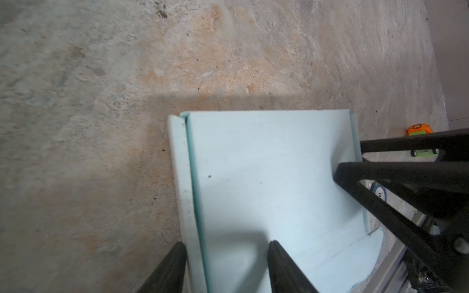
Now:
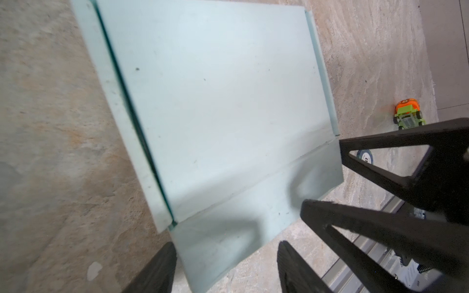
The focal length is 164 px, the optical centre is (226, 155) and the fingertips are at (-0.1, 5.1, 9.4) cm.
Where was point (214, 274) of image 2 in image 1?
out of view
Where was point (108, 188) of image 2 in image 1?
[125, 288]
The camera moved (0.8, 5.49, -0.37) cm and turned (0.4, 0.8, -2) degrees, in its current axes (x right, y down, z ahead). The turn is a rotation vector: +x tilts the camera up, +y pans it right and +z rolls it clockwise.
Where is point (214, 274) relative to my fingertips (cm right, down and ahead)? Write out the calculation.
Same point in image 1: out of view, so can't triangulate
Depth ≈ 9.0 cm
Right of the camera ≈ -0.6 cm
Down from the camera ≈ 6.1 cm
Offset = (right, down, depth) - fingertips = (-0.6, 6.1, 9.0) - (-0.1, 5.1, 9.4) = (-0.5, 1.0, -0.4) cm
If I closed now, would that point be between the fingertips? yes
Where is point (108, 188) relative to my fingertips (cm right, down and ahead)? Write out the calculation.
Same point in image 1: (125, 288)
Lens distortion: small
With the camera's turn undone = (125, 288) rotated by (-0.4, -0.8, 2) degrees = (117, 287)
Disparity in y = 287 - 188 = 99 px
Pixels from centre = 287 - 155 = 132 px
Depth = (focal length × move down - pixels from centre × move ahead) / disparity = (164 × 5.49 - 132 × (-0.37)) / 99 = (900.36 - (-48.84)) / 99 = 949.2 / 99 = 9.6 cm
Right of the camera = (x - centre x) × depth / focal length = (108 - 226) × 9.6 / 164 = -6.9 cm
Down from the camera = (y - centre y) × depth / focal length = (188 - 155) × 9.6 / 164 = 1.9 cm
Offset = (right, down, depth) - fingertips = (-6.9, 1.9, 9.6) - (-0.1, 5.1, 9.4) = (-6.8, -3.2, 0.2) cm
If I closed now, would that point be between the fingertips? no
